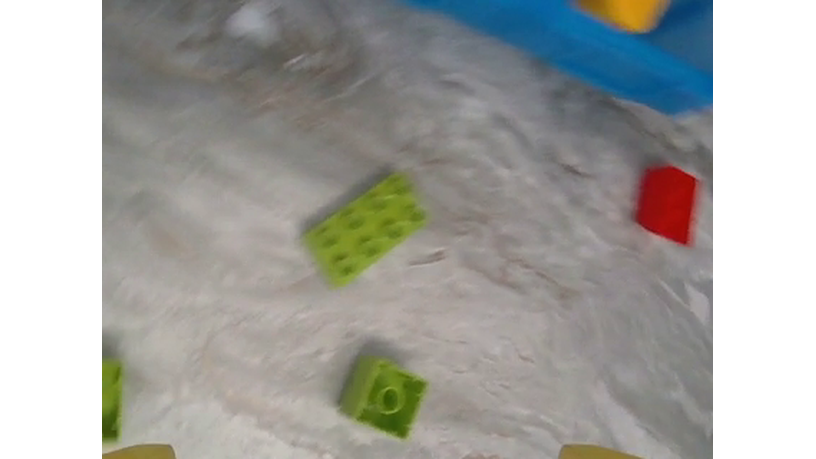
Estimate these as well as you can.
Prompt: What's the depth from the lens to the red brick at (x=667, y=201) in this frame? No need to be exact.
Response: 15 inches.

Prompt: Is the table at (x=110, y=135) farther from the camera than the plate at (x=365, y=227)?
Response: No.

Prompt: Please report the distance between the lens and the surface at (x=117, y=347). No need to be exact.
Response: 9 inches.

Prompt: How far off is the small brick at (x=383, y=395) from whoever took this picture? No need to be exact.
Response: 11 inches.

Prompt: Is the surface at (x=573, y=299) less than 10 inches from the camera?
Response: No.

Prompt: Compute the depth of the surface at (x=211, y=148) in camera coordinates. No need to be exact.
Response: 10 inches.

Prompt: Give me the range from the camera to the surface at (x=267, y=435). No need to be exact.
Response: 10 inches.

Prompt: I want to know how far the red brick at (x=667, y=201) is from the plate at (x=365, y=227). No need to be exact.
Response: 9 inches.

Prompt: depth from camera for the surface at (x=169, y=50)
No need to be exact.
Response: 10 inches.

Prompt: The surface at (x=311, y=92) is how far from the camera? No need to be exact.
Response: 11 inches.

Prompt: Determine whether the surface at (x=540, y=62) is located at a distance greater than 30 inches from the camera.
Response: No.

